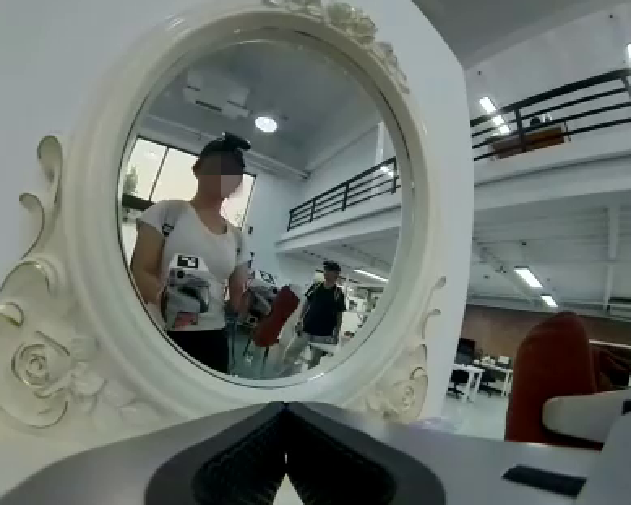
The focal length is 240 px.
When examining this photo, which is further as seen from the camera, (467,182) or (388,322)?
(467,182)

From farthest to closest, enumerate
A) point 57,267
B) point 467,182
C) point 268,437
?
point 467,182 → point 57,267 → point 268,437

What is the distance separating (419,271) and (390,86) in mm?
342

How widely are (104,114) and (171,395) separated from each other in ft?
1.002

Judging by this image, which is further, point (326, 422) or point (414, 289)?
point (414, 289)

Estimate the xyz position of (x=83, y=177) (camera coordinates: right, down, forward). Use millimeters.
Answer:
(-218, -80, 171)

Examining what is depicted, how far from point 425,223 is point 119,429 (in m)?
0.533

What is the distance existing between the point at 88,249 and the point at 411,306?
0.435m

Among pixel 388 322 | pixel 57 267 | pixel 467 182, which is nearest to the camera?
pixel 57 267

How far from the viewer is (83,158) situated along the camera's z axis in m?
0.171

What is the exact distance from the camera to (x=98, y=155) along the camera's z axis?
7.06 inches

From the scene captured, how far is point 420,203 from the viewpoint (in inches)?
17.26

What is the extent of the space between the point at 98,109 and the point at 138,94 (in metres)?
0.047

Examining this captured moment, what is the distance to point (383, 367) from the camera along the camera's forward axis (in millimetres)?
346

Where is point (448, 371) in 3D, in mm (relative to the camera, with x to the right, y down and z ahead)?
(308, 258, 489)

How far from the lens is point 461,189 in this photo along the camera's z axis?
1.907 ft

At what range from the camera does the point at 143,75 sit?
0.203m

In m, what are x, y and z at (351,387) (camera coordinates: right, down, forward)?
(0.055, 0.190, 0.318)

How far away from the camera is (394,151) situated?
0.472m

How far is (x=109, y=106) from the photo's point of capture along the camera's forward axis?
0.184 meters

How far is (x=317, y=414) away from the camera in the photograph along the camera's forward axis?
0.088m

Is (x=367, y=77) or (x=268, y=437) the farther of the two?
(x=367, y=77)

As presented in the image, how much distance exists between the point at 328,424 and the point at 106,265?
23.5 centimetres
